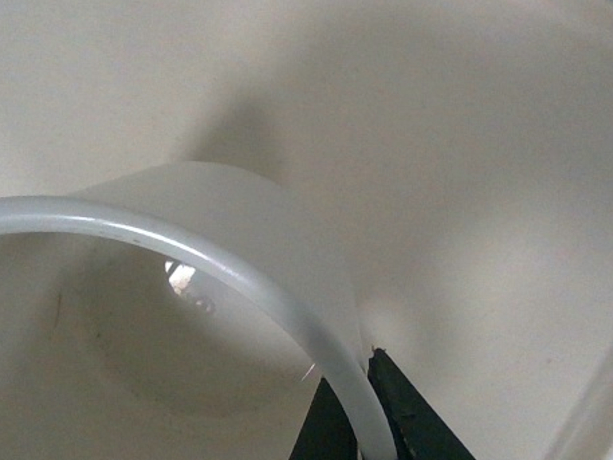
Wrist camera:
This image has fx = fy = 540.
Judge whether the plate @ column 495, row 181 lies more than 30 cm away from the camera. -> no
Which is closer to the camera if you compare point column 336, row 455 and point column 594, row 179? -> point column 336, row 455
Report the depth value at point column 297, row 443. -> 7.2 cm
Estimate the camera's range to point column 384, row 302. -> 19.4 cm
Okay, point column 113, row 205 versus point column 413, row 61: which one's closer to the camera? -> point column 113, row 205
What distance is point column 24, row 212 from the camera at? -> 6.6 cm
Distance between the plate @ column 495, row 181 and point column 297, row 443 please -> 14.2 cm
